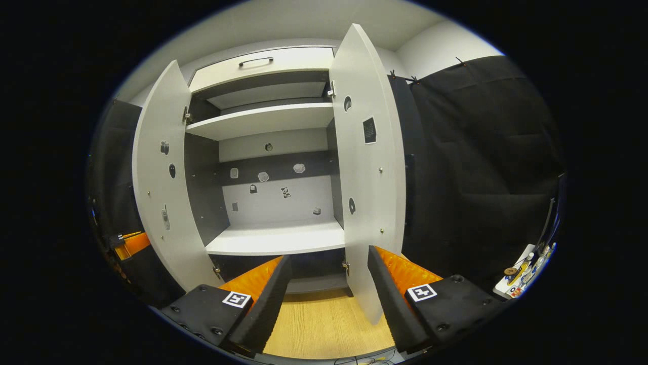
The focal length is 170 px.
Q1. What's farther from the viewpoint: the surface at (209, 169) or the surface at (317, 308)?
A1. the surface at (209, 169)

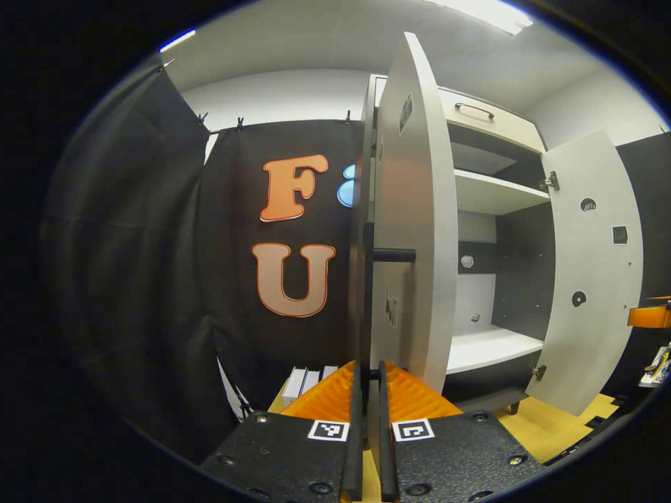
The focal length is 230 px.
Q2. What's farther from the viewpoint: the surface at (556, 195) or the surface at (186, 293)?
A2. the surface at (186, 293)

